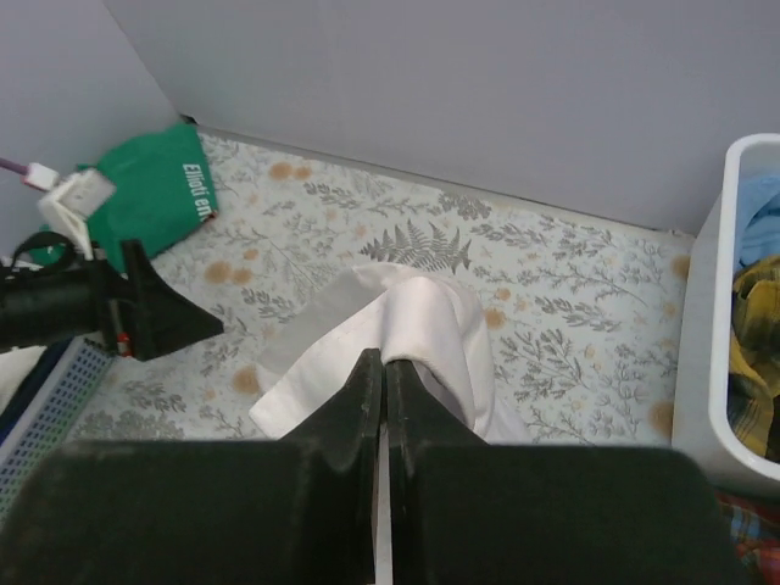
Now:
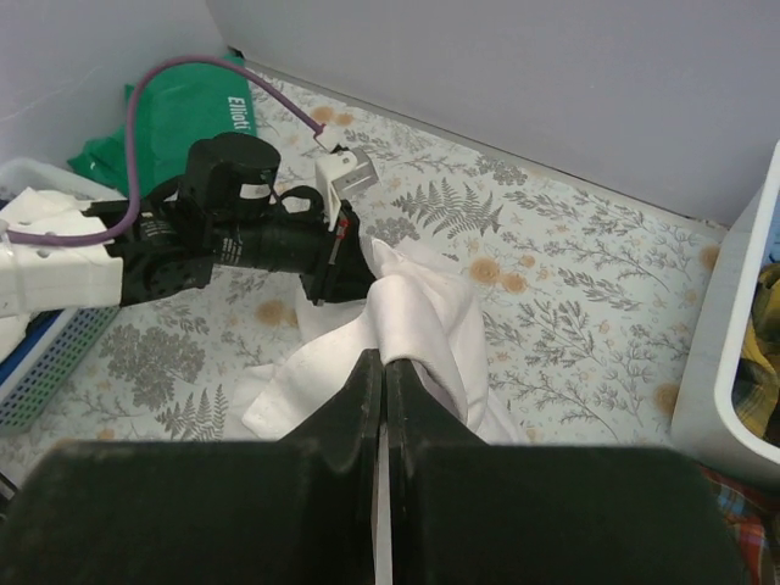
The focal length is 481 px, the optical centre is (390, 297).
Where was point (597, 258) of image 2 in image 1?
[572, 282]
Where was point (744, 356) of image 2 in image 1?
[732, 371]
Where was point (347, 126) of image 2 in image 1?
[306, 179]
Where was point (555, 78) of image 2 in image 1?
[503, 112]
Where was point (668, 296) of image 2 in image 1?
[647, 312]
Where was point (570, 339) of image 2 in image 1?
[557, 368]
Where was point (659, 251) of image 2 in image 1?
[632, 267]
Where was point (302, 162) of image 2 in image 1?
[265, 221]
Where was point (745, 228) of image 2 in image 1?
[711, 233]
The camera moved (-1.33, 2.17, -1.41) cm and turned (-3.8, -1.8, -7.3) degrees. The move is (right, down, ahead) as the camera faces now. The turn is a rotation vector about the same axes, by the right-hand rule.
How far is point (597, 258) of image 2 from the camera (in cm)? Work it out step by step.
Same point in image 1: (572, 282)
Lens distortion: small
With the camera's turn undone = (572, 282) rotated by (3.8, 1.8, 7.3) degrees = (592, 274)
Disparity in y = 274 - 258 = 16 px
Pixels from centre = 274 - 297 = -23 px
Depth = (focal length * move down - pixels from centre * move ahead) / disparity = (481 * 2.17 - (-23) * (-1.41)) / 16 = (1043.77 - 32.43) / 16 = 1011.34 / 16 = 63.2 cm
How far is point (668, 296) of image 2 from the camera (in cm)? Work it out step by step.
Same point in image 1: (647, 312)
Lens distortion: small
With the camera's turn undone = (647, 312) rotated by (3.8, 1.8, 7.3) degrees = (664, 314)
Disparity in y = 314 - 296 = 18 px
Pixels from centre = 314 - 297 = 17 px
Depth = (focal length * move down - pixels from centre * move ahead) / disparity = (481 * 2.17 - 17 * (-1.41)) / 18 = (1043.77 - (-23.97)) / 18 = 1067.74 / 18 = 59.3 cm
